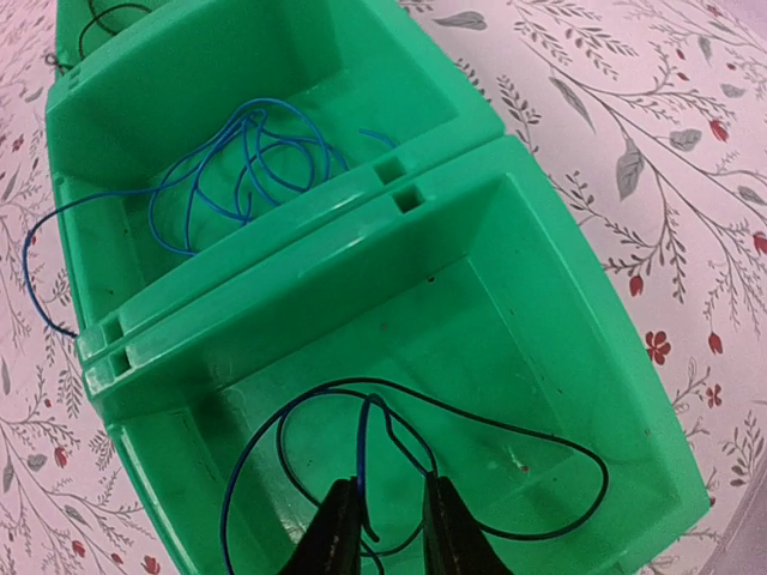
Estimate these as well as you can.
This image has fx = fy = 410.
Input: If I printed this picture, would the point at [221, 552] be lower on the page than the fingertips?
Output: Yes
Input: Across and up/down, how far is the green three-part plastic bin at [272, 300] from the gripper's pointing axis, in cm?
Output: 2.9 cm left; 4.2 cm up
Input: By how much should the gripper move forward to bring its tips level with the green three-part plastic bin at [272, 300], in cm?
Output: Roughly 2.4 cm
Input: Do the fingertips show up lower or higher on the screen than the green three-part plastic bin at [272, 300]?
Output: Lower
